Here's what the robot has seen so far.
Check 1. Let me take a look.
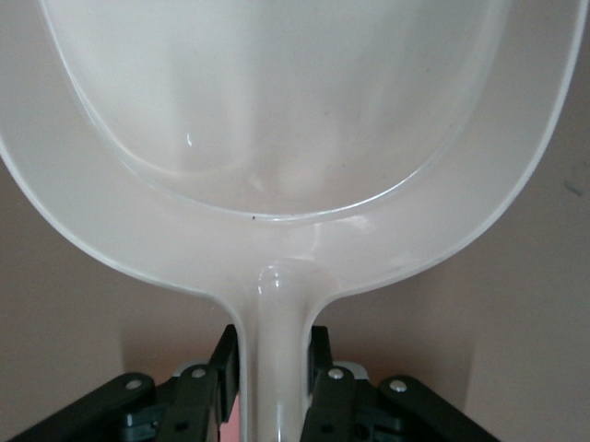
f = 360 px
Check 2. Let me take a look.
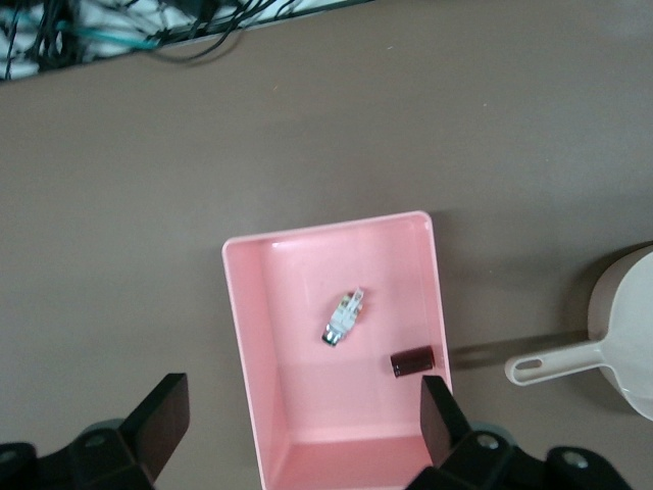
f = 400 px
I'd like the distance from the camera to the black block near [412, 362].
Approx. 517 mm
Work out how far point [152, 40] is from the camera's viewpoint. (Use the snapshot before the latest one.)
Approx. 163 mm
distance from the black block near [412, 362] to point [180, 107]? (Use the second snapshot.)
Approx. 471 mm
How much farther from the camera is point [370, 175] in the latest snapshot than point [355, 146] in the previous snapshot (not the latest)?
348 mm
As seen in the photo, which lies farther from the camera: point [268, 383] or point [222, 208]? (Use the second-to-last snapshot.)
Point [222, 208]
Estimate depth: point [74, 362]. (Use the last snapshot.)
Approx. 605 mm
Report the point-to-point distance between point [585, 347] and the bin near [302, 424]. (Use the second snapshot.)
Approx. 383 mm
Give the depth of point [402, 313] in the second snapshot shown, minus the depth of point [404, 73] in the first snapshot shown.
369 mm
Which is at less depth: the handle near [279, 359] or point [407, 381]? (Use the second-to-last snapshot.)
Point [407, 381]
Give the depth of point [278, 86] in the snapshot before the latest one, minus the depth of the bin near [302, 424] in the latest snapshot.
-397 mm
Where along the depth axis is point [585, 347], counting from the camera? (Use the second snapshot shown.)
Approx. 456 mm
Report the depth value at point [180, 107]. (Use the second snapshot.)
Approx. 551 mm
